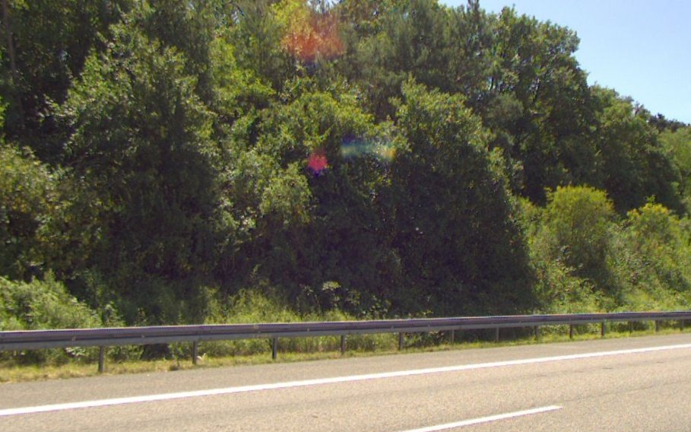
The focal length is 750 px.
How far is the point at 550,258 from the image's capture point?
29.2 meters

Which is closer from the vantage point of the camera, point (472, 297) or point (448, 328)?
point (448, 328)

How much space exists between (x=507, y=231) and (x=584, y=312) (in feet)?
19.7

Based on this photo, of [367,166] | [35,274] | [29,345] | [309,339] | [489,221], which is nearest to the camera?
[29,345]

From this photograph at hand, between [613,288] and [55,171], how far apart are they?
23174 millimetres

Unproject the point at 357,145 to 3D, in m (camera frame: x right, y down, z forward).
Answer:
(0.40, -2.23, 25.61)

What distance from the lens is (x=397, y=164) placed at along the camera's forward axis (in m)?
25.5

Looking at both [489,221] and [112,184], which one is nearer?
[112,184]

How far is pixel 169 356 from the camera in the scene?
52.6 feet

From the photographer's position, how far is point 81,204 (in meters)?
18.4

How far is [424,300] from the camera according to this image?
962 inches

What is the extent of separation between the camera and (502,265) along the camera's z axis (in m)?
28.9

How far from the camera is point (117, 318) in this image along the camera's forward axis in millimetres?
15229

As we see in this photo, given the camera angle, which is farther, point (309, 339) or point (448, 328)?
point (448, 328)

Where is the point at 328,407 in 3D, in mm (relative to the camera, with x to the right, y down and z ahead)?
(-216, 2269, 9122)

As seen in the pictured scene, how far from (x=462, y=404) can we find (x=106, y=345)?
7193 mm

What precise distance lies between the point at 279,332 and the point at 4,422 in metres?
8.23

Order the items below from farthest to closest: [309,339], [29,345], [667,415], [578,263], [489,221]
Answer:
[578,263]
[489,221]
[309,339]
[29,345]
[667,415]

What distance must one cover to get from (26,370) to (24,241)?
4.50 meters

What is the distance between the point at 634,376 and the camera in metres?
12.7

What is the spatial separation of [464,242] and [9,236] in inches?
589

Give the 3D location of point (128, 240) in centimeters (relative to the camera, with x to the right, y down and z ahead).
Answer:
(-549, 61, 1888)

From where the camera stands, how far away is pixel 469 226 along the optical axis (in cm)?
2579
